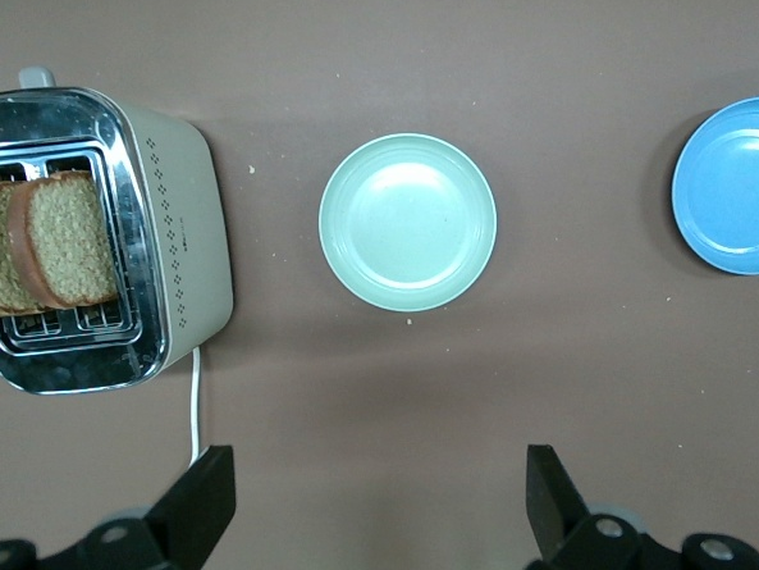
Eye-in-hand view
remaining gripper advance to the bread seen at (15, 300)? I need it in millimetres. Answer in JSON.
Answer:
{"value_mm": 229}
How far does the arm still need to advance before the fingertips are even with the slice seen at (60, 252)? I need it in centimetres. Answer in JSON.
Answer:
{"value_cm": 21.7}
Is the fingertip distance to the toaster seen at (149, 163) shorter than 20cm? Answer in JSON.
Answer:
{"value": false}
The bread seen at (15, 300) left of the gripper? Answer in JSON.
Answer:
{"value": true}
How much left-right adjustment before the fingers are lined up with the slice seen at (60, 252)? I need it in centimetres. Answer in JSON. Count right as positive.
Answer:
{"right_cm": -26.0}
